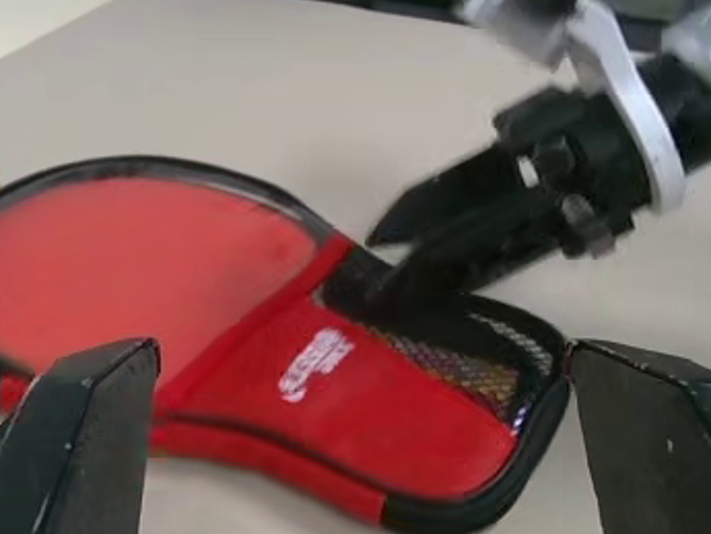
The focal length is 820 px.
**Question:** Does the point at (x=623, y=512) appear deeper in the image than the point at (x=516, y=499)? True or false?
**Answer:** False

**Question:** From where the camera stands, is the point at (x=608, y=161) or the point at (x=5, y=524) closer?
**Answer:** The point at (x=5, y=524)

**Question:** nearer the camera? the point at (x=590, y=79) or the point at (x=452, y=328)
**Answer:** The point at (x=590, y=79)

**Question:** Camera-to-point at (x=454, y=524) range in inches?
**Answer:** 10.0 inches

